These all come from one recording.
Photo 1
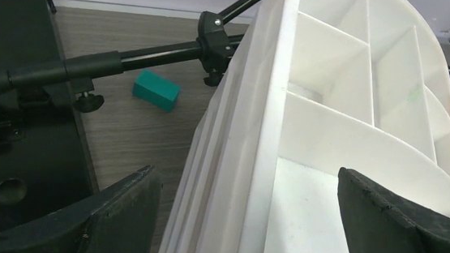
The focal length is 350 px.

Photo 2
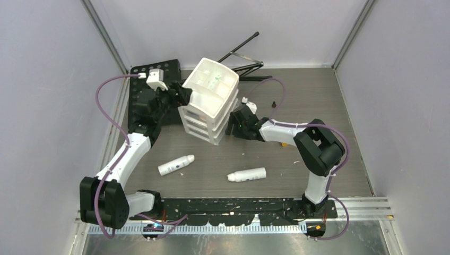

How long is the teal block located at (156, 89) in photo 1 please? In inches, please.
2.0

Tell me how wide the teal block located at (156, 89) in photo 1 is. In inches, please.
1.3

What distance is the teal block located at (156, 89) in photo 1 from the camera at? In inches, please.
16.2

